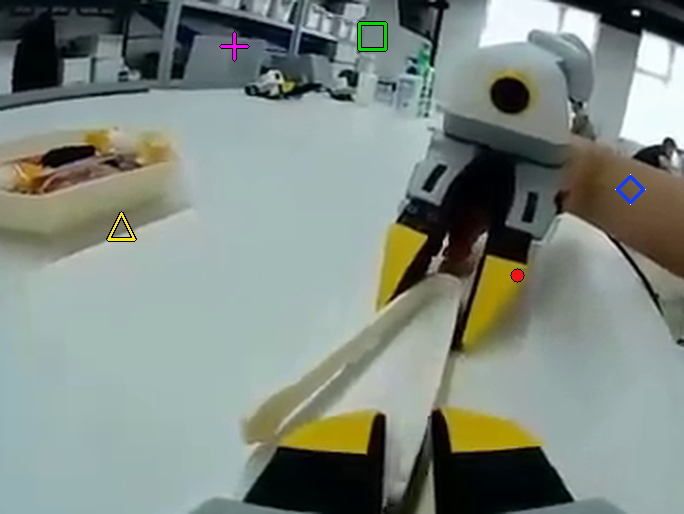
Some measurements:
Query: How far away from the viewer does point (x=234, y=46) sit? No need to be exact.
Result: The distance between the camera and point (x=234, y=46) comes out to 2049 millimeters.
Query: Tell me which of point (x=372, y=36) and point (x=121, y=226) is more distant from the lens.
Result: In terms of distance to the camera, between point (x=372, y=36) and point (x=121, y=226) the larger belongs to point (x=372, y=36).
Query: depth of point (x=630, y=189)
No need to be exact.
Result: The photo places point (x=630, y=189) at a depth of 255 millimeters.
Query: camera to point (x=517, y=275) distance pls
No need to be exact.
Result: By my estimate, point (x=517, y=275) is 174 millimeters from the camera.
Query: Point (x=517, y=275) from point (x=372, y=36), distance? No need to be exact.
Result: The direct distance between point (x=517, y=275) and point (x=372, y=36) works out to 5237 millimeters.
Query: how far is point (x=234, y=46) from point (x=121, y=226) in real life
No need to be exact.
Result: Taking depth into account, point (x=121, y=226) and point (x=234, y=46) are 2238 millimeters apart.
